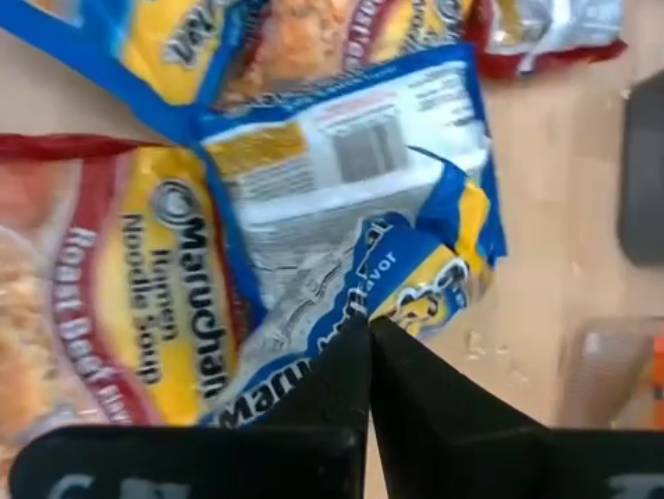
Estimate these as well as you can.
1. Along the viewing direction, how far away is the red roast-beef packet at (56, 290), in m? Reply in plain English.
It's about 0.170 m away.
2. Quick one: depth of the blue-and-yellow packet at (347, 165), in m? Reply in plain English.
Its depth is about 0.182 m.
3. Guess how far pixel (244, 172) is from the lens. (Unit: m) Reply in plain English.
That's 0.175 m.
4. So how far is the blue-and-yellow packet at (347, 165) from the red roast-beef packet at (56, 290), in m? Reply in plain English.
I'd say 0.123 m.
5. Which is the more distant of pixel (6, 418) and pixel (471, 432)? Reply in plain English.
Looks like pixel (6, 418).
